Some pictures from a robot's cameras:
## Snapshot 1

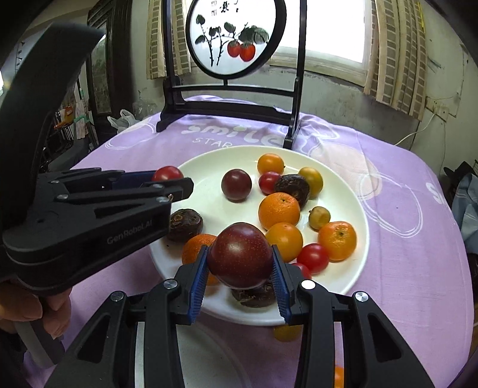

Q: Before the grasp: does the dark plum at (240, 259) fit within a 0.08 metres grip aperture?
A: yep
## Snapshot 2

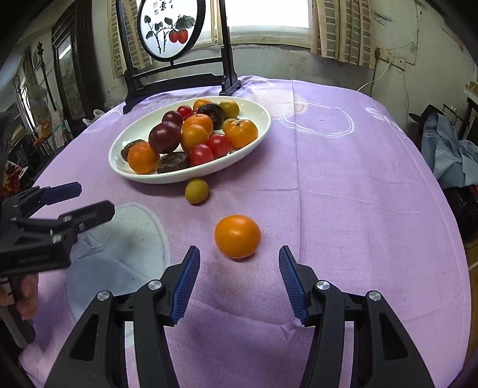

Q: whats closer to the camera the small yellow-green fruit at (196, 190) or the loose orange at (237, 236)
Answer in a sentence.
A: That's the loose orange.
